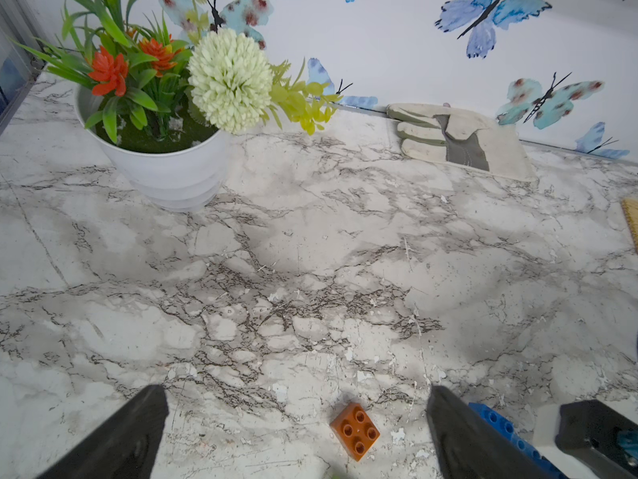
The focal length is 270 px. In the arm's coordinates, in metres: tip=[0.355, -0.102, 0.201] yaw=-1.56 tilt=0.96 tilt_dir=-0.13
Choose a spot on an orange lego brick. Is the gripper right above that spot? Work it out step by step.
Orange lego brick: at (356, 431)
Where the gripper would land: (256, 393)
Offset right in the image: about 0.091 m
Offset up in the image: about -0.029 m
Image right, in the arm's axes = (cos(yaw), sin(yaw)) = (cos(-1.56), sin(-1.56)) = (0.011, -1.000)
Image up, in the arm's axes = (-sin(yaw), cos(yaw)) = (1.000, 0.011)
Move = offset right * image right + offset up * image up = 0.091 * (0.011, -1.000) + (-0.029) * (1.000, 0.011) = (-0.028, -0.091) m
Target = tip + move = (0.355, -0.102) + (-0.028, -0.091) = (0.327, -0.193) m
Length of the move = sqrt((-0.028)^2 + (-0.091)^2) = 0.095 m
Lined up (within 0.02 m)? 0.095 >= 0.02, so no
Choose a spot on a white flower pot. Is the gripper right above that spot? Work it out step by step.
White flower pot: at (181, 178)
Where the gripper would land: (256, 393)
Offset right in the image: about -0.084 m
Offset up in the image: about 0.165 m
Image right, in the arm's axes = (cos(yaw), sin(yaw)) = (cos(-1.56), sin(-1.56)) = (0.011, -1.000)
Image up, in the arm's axes = (-sin(yaw), cos(yaw)) = (1.000, 0.011)
Move = offset right * image right + offset up * image up = -0.084 * (0.011, -1.000) + 0.165 * (1.000, 0.011) = (0.164, 0.086) m
Target = tip + move = (0.355, -0.102) + (0.164, 0.086) = (0.519, -0.016) m
Length of the move = sqrt(0.164^2 + 0.086^2) = 0.185 m
Lined up (within 0.02 m)? 0.185 >= 0.02, so no
